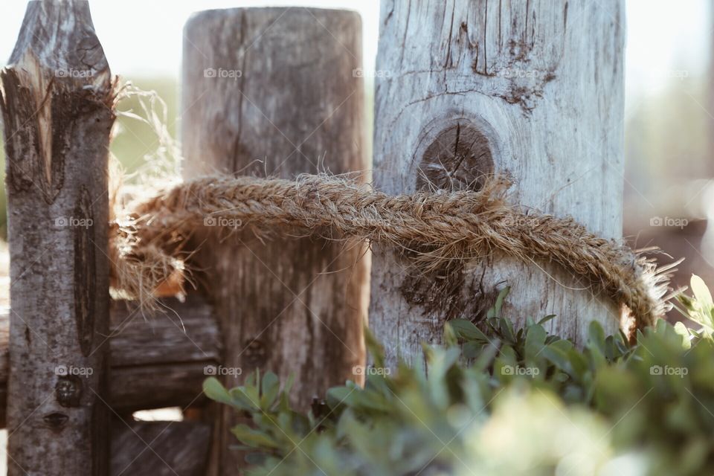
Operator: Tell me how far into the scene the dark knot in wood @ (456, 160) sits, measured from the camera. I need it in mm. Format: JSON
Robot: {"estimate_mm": 483}
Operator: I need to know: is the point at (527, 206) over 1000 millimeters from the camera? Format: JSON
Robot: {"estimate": false}
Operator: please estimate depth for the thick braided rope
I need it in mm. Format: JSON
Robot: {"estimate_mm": 469}
